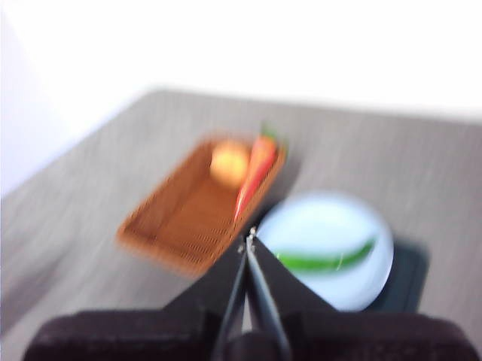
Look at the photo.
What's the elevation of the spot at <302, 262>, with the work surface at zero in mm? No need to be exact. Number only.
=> 19
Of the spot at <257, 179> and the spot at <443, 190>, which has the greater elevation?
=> spot at <257, 179>
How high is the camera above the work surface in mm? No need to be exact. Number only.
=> 446
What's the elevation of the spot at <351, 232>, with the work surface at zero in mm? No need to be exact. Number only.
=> 16
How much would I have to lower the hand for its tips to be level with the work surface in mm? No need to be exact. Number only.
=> 342
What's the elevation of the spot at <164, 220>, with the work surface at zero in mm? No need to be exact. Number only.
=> 16
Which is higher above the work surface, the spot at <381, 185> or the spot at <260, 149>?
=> spot at <260, 149>
